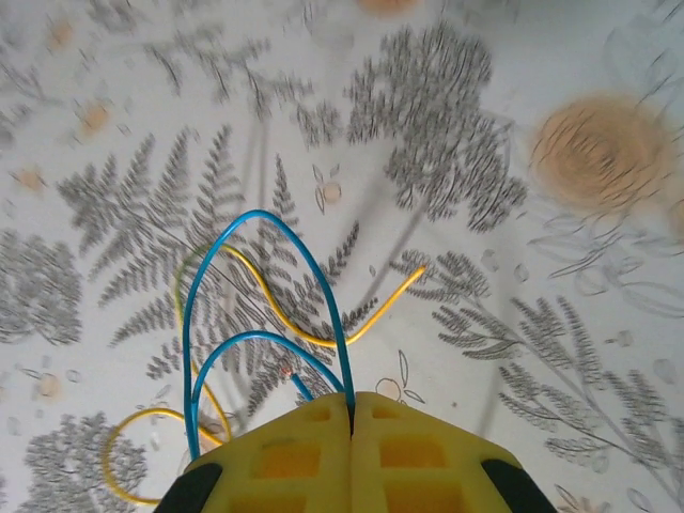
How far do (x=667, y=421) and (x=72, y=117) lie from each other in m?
0.263

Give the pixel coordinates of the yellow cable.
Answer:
(385,305)

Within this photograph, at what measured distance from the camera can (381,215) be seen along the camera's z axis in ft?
0.493

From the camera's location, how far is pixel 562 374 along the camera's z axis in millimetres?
126

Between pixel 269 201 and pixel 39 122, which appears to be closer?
pixel 269 201

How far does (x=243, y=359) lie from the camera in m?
0.153

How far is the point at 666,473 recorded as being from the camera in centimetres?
11.5

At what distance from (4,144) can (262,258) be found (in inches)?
6.19

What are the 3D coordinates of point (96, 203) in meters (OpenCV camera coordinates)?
(-0.111, -0.023, 0.184)

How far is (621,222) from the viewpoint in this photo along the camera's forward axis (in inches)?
5.11

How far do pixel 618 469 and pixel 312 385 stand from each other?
0.311ft

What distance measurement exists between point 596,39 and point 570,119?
0.031m

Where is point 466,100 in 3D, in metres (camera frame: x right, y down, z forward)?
(0.044, -0.056, 0.150)

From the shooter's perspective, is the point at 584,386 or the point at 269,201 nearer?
the point at 584,386

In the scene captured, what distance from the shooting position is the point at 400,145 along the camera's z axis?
0.153 metres

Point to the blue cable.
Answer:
(262, 212)

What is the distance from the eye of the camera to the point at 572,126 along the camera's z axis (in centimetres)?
13.9

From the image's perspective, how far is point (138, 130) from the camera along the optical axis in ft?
0.611

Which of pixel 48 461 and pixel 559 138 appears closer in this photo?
pixel 559 138
